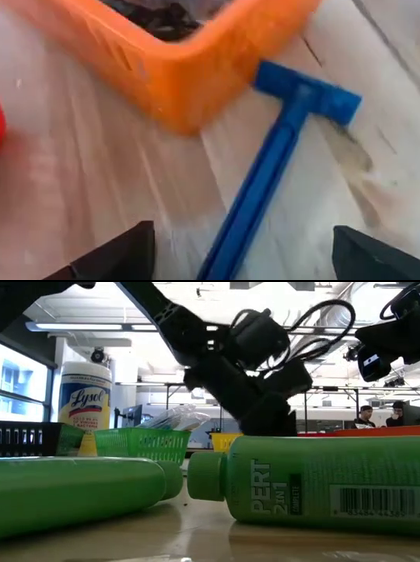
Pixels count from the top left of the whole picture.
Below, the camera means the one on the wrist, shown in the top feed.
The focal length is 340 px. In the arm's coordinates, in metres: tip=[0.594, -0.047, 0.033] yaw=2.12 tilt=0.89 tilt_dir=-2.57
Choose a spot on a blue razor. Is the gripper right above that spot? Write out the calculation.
Blue razor: pixel (260, 195)
Going straight down, the gripper lands at: (246, 246)
Gap right in the image ≈ 0.004 m
Gap up in the image ≈ 0.013 m
Image right, in the arm's axes = (cos(yaw), sin(yaw)) = (cos(2.12), sin(2.12)) = (-0.522, 0.853)
Image up, in the arm's axes = (-sin(yaw), cos(yaw)) = (-0.853, -0.522)
Move = gap right * image right + gap up * image up = 0.004 * (-0.522, 0.853) + 0.013 * (-0.853, -0.522) = (-0.013, -0.003) m
New position = tip + move = (0.594, -0.047) + (-0.013, -0.003) = (0.581, -0.050) m
Length of the move = sqrt((-0.013)^2 + (-0.003)^2) = 0.013 m
Lined up (within 0.02 m)? 0.013 < 0.02, so yes
